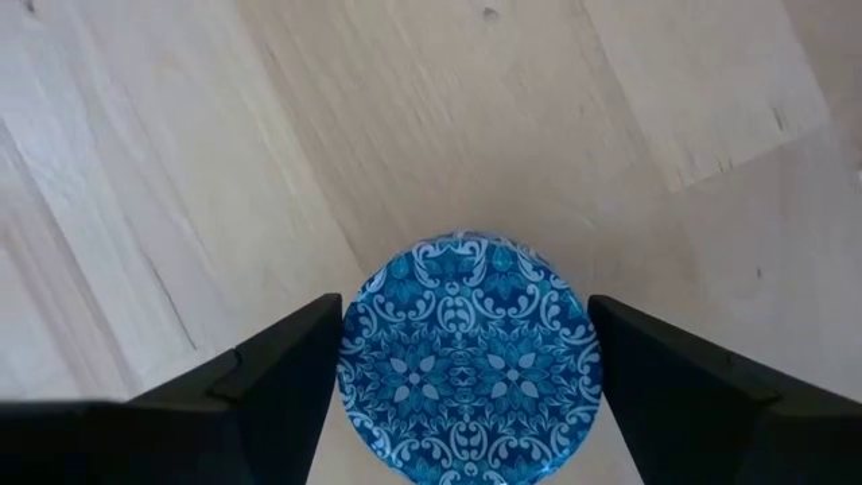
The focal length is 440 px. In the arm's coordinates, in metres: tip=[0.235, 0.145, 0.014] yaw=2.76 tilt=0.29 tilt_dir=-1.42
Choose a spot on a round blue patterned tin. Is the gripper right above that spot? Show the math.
Round blue patterned tin: at (465, 356)
Going straight down, the gripper lands at: (471, 313)
Gap right in the picture ~ 0.000 m
Gap up in the picture ~ -0.005 m
Picture right, in the arm's axes = (cos(yaw), sin(yaw)) = (cos(2.76), sin(2.76)) = (-0.928, 0.372)
Picture up, in the arm's axes = (-sin(yaw), cos(yaw)) = (-0.372, -0.928)
Move = gap right * picture right + gap up * picture up = 0.000 * (-0.928, 0.372) + (-0.005) * (-0.372, -0.928) = (0.002, 0.005) m
Target = tip + move = (0.235, 0.145) + (0.002, 0.005) = (0.237, 0.150) m
Length of the move = sqrt(0.002**2 + 0.005**2) = 0.005 m
Lined up (within 0.02 m)? 0.005 < 0.02, so yes
